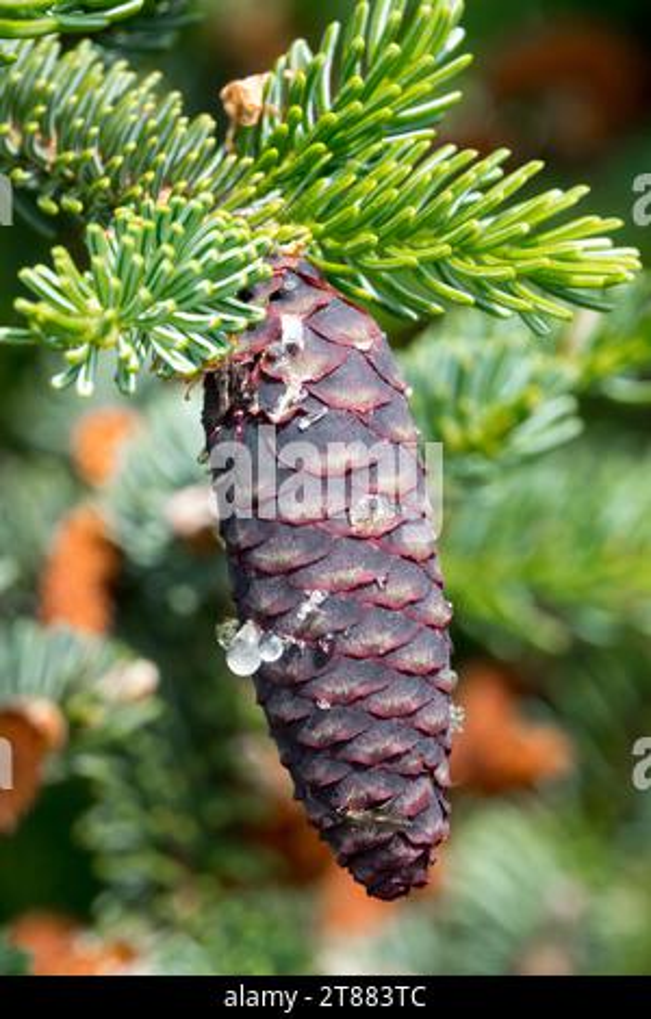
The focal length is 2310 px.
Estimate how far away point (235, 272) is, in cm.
29.4
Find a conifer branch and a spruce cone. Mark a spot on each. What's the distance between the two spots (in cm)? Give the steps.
Conifer branch: pixel (150, 291), depth ≈ 29.1 cm
Spruce cone: pixel (339, 577), depth ≈ 30.1 cm
Gap across the image ≈ 4.3 cm
Depth gap = 30.1 - 29.1 = 1.0 cm
Straight-line distance = √(gap across the image² + depth gap²) = √(4.3² + 1.0²) = 4.4 cm
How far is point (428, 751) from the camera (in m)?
0.309
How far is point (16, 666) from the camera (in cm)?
41.0
